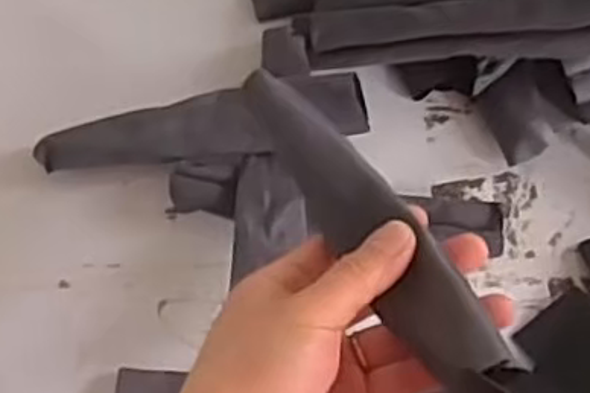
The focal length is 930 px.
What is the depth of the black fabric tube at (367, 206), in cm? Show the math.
Edge pixels: (248, 77), (482, 374)
Physical span ≈ 16.1 cm
Apparent span = √((482 - 248)² + (374 - 77)²) = 378 px
Depth = focal length × physical span / apparent span = 930 × 16.1 / 378 = 39.6 cm
